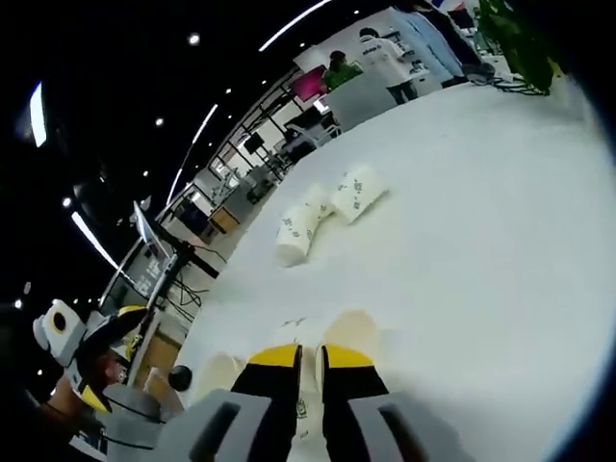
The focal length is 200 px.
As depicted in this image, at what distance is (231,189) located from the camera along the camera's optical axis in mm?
4954

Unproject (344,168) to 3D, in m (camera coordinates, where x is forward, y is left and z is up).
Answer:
(0.516, -0.093, 0.218)

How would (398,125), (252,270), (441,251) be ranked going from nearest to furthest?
(441,251), (252,270), (398,125)

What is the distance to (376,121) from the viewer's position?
0.692m

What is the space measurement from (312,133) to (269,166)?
1.584m

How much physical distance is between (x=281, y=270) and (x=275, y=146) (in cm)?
530.2

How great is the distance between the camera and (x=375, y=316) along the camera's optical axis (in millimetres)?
181

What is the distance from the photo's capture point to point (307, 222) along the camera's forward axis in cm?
33.5

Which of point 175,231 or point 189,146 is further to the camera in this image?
point 175,231

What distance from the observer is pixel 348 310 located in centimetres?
20.7

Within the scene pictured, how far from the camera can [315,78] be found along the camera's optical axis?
2.052m

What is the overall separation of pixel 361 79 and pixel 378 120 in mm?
703

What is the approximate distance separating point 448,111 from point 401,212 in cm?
43.4

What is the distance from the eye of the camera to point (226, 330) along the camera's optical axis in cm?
35.1

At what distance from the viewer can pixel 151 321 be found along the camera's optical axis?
1.373m

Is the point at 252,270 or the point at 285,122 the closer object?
the point at 252,270

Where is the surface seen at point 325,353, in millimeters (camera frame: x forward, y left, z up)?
(94, -8, -54)
